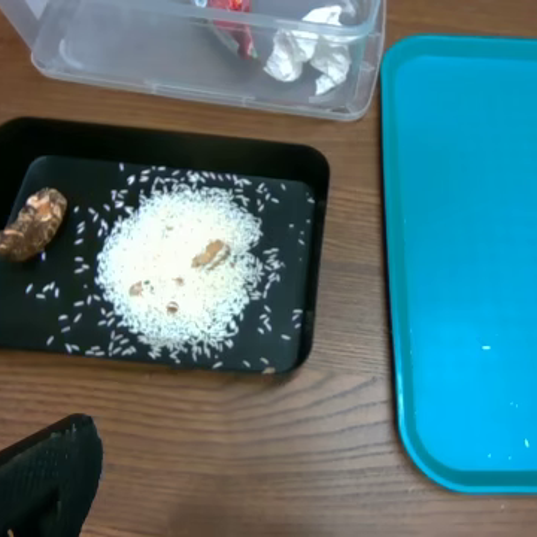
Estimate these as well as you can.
Is the fingertip distance to the rice at (176, 266) shorter than 20 inches? Answer yes or no. yes
